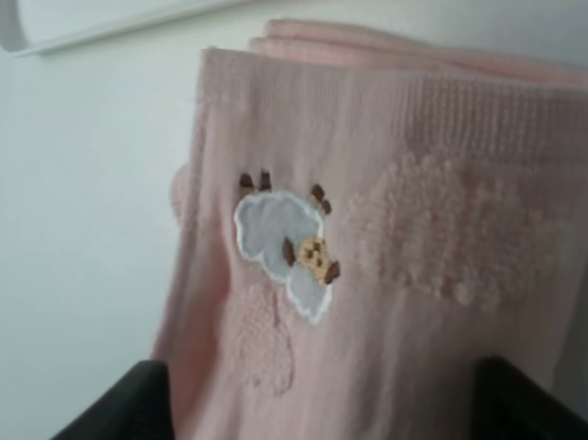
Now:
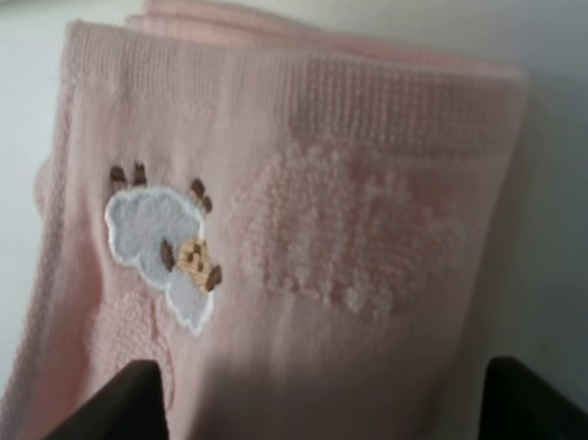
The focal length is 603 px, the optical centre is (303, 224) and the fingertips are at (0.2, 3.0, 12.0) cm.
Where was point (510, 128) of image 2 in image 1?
out of view
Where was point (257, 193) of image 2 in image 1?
[374, 198]
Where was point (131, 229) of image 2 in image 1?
[257, 229]
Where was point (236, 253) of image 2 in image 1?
[353, 250]
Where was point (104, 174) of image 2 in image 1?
[234, 181]
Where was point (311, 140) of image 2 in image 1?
[425, 150]
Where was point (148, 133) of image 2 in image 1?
[273, 145]
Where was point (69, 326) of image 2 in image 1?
[202, 313]
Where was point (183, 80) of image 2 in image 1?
[306, 98]
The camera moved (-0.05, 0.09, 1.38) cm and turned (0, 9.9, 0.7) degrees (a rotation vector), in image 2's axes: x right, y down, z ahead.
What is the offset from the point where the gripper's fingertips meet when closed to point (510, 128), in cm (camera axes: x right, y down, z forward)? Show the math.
In image 1: out of view, so can't triangulate
Depth ~ 10.9 cm
Right of the camera = (x - centre x) * depth / focal length = (510 - 303) * 10.9 / 603 = 3.7 cm
Down from the camera = (y - centre y) * depth / focal length = (128 - 224) * 10.9 / 603 = -1.7 cm
Offset = (right, down, depth) - fingertips = (3.7, -1.7, 10.9) - (0.2, 3.0, 12.0) = (3.5, -4.7, -1.1) cm
Between the fingers? no
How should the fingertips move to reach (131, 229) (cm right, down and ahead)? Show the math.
In image 1: (257, 229)
Lens distortion: small, but the shift is too small to rely on once the turn is undone
Depth ~ 13.9 cm
Right of the camera = (x - centre x) * depth / focal length = (131 - 303) * 13.9 / 603 = -4.0 cm
Down from the camera = (y - centre y) * depth / focal length = (229 - 224) * 13.9 / 603 = 0.1 cm
Offset = (right, down, depth) - fingertips = (-4.0, 0.1, 13.9) - (0.2, 3.0, 12.0) = (-4.2, -2.9, 1.9) cm
Between the fingers? no
